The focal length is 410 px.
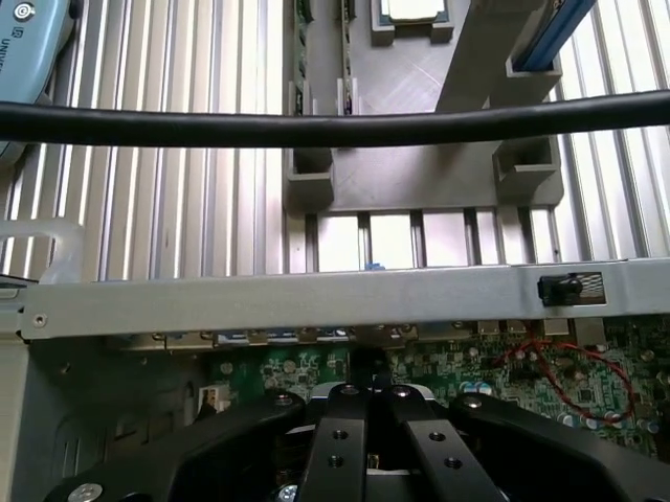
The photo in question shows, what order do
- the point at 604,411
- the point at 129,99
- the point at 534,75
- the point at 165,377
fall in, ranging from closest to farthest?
the point at 165,377
the point at 604,411
the point at 534,75
the point at 129,99

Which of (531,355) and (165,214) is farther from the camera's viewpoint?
(165,214)

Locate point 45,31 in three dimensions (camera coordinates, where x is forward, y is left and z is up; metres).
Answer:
(0.317, 0.224, 0.174)

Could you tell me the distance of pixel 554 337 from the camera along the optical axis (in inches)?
9.45

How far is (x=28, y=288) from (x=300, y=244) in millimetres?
192

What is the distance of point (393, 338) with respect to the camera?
16.8cm

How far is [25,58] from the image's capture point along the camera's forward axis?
1.024 feet

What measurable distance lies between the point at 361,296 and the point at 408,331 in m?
0.05

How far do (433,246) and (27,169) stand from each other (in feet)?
1.07

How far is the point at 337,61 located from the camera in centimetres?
33.0

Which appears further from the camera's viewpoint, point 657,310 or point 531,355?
point 531,355

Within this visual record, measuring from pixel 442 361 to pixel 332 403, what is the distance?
0.17 metres

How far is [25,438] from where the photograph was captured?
12.9cm

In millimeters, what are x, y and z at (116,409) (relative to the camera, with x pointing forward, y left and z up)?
(178, 95, -67)

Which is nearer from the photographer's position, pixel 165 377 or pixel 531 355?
pixel 165 377

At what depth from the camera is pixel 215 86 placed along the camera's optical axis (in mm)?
336

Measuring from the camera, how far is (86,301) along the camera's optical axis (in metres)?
0.13

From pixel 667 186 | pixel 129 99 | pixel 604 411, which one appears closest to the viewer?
pixel 604 411

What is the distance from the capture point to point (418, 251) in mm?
304

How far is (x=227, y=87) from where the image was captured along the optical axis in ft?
1.10

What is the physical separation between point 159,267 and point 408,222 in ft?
0.62

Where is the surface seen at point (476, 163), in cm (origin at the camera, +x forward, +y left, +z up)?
(31.0, -10.8, 7.0)
